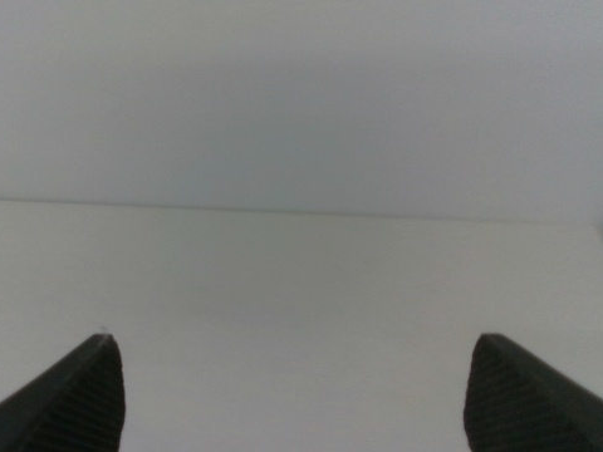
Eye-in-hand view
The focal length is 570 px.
Q: Calculate the distance from the point at (372, 142) to the point at (107, 74). [metres]
A: 0.282
Q: For my depth test, please say which of the point at (509, 432) and the point at (559, 251) is the farther object.
A: point at (559, 251)
Q: Say the depth of the point at (372, 142). [metres]
A: 0.589
Q: What's the range from the camera to the point at (307, 191) in metres?
A: 0.631
Q: I want to know how far the point at (411, 165) is from the camera. [metres]
A: 0.601
Q: How far does the camera sit from the point at (107, 74) in metres?
A: 0.574
